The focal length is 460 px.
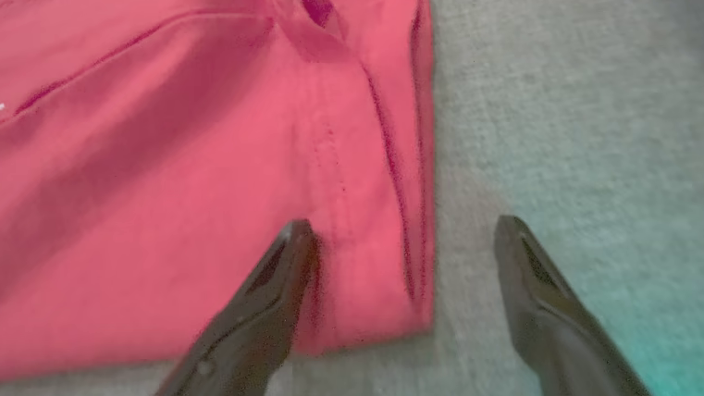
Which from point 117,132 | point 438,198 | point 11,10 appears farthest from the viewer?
point 11,10

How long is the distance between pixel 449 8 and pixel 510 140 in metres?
0.052

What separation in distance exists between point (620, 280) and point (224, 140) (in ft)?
0.331

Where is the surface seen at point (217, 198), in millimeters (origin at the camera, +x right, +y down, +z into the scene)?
(-33, 0, 117)

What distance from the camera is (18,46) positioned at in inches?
7.51

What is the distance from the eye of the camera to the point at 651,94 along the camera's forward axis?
0.099 metres

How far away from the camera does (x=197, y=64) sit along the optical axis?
0.129 meters

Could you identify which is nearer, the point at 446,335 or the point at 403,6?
the point at 446,335

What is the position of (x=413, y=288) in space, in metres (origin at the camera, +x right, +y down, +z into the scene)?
(0.013, 0.018, 0.091)

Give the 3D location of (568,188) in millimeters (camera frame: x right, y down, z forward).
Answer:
(47, -2, 94)

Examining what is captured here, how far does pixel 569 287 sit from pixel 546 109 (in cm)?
4.6

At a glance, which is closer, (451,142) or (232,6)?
(451,142)

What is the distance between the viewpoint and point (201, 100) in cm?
13.1

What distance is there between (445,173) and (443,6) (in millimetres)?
59

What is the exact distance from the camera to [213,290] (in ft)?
0.341

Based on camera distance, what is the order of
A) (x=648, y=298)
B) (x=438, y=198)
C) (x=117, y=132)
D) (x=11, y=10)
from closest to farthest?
(x=648, y=298)
(x=438, y=198)
(x=117, y=132)
(x=11, y=10)

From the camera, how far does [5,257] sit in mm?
122

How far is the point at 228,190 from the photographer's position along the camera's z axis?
117mm

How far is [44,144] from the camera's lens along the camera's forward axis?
139 millimetres

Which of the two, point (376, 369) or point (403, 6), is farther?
point (403, 6)

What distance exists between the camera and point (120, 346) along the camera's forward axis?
4.12 inches

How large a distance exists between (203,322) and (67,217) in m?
0.052

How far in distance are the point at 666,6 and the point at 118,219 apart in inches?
5.99
